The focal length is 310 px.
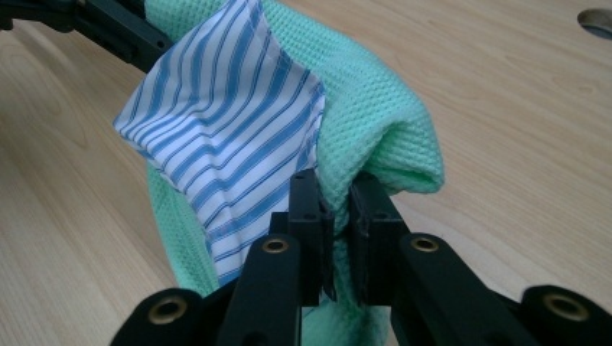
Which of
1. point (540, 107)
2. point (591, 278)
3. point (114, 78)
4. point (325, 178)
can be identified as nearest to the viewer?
point (325, 178)

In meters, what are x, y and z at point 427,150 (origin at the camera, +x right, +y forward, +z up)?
(0.036, 0.092, 0.007)

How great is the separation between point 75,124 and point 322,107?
228 millimetres

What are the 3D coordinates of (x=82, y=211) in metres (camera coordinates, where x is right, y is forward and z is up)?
(-0.144, 0.201, -0.025)

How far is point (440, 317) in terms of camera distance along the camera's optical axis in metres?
0.051

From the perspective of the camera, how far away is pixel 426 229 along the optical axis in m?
0.189

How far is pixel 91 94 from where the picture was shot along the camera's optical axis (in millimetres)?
258

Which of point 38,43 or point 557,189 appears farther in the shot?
point 38,43

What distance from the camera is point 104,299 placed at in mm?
172

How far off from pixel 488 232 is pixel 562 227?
0.045 m

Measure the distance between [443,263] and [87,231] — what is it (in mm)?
211

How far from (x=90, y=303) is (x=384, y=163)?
178mm

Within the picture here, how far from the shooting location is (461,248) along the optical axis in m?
0.183

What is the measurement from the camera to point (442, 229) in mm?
188

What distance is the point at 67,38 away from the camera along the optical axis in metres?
0.300

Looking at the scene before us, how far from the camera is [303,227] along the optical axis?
7.4 centimetres

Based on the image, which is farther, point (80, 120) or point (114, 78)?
point (114, 78)
